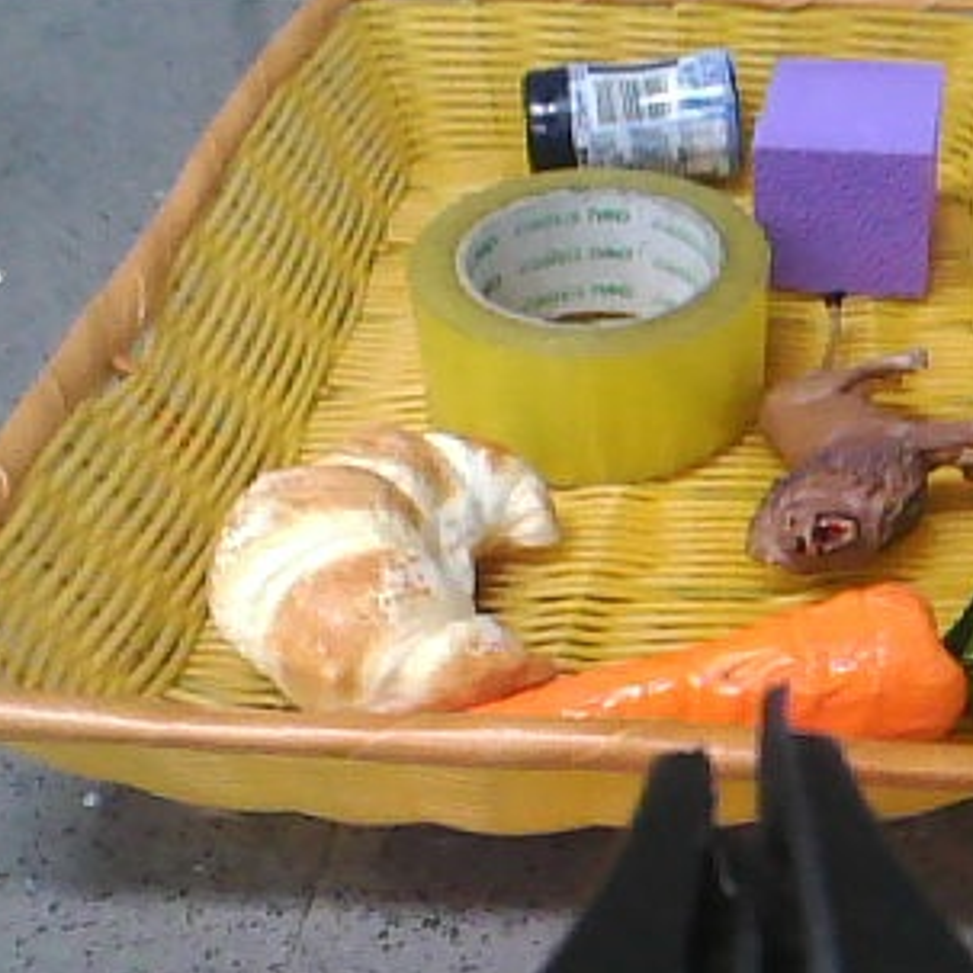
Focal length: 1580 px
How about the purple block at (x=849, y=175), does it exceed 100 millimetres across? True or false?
False.

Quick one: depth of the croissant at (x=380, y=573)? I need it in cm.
37.0 centimetres, roughly.

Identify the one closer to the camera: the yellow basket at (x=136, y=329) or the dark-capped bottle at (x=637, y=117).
The yellow basket.

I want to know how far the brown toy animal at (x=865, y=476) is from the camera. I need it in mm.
It's 421 millimetres away.

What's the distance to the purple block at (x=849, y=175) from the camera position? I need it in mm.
Approximately 517 millimetres.

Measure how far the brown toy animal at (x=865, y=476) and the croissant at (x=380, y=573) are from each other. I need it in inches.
About 5.1 inches.

